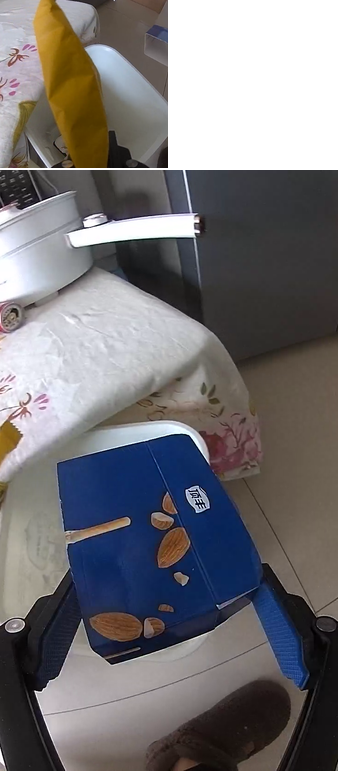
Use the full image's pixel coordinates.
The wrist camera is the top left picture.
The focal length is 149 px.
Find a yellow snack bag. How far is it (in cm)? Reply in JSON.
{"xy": [73, 91], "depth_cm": 6.4}
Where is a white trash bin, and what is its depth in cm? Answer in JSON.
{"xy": [143, 103], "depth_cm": 29.8}
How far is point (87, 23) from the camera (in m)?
0.255
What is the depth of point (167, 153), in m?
0.446
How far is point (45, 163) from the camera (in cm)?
17.2
